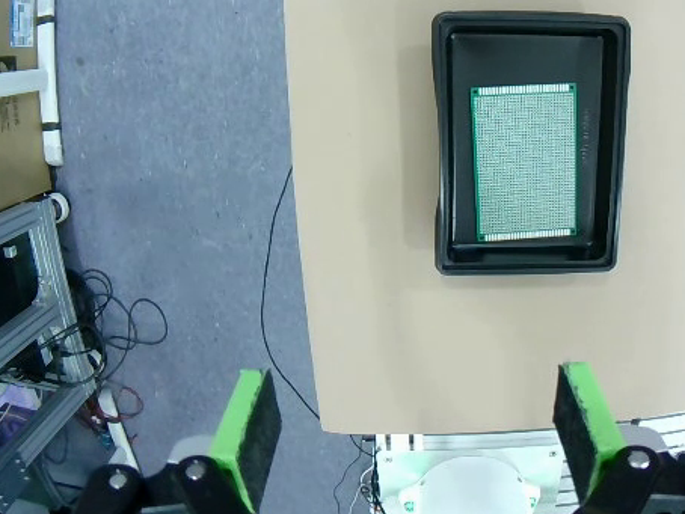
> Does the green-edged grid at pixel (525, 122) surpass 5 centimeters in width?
yes
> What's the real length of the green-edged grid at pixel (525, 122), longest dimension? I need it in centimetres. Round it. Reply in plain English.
About 12 centimeters, I think.
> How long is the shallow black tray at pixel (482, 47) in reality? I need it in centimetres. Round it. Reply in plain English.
Around 19 centimeters, longest side.
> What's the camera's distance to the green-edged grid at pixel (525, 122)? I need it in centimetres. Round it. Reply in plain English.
It's roughly 40 centimeters from the lens.
